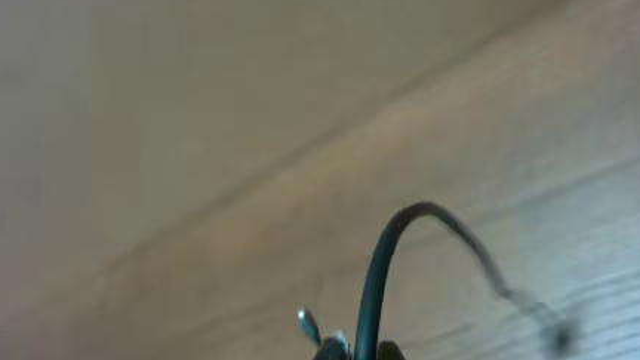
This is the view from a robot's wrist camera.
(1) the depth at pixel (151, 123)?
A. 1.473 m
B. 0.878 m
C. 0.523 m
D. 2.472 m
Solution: C
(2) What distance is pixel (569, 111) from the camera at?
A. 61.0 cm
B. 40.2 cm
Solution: B
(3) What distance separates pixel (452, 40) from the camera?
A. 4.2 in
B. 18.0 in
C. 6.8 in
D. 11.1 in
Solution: B
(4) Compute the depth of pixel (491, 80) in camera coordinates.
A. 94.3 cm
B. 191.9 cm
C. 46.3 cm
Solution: C
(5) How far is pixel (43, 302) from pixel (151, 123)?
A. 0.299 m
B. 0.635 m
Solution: B
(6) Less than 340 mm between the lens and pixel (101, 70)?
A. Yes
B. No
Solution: B
